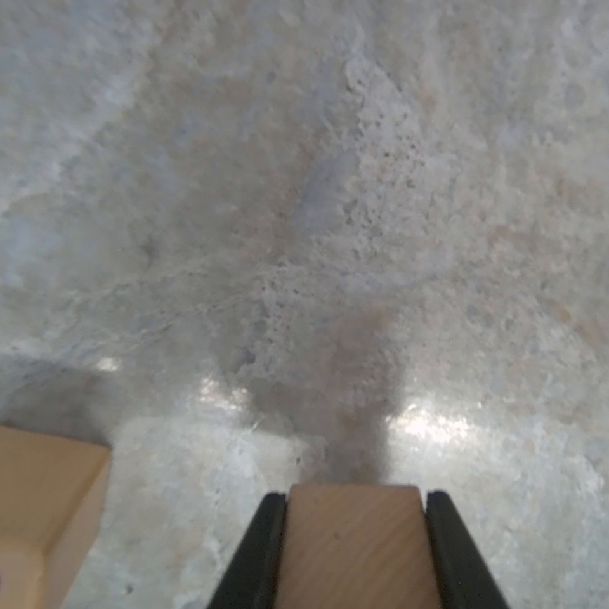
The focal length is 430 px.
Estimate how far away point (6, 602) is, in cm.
8.2
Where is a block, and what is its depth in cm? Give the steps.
Pixel: (354, 575)
Endpoints: (280, 563), (433, 563)
Size in the image = 433 - 280 = 153 px
True size ≈ 2.7 cm
Depth = focal length * true size / size in the image = 430 * 2.7 / 153 = 7.6 cm
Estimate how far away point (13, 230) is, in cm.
9.2
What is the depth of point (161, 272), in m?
0.10
